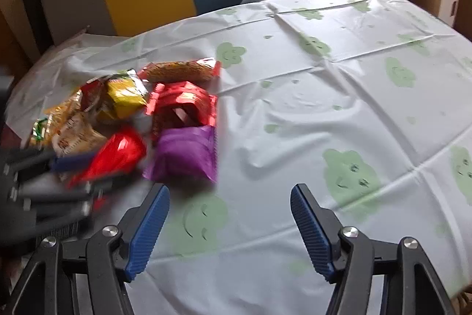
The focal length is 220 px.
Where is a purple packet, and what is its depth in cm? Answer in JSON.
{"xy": [185, 154], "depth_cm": 17.3}
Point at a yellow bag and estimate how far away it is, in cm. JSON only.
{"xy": [125, 94], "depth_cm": 23.6}
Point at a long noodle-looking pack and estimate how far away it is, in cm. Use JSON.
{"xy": [180, 71], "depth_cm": 26.7}
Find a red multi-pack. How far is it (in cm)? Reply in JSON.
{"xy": [183, 105], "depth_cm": 20.6}
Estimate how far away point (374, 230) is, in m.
0.121
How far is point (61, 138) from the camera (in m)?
0.224
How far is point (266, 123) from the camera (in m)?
0.210
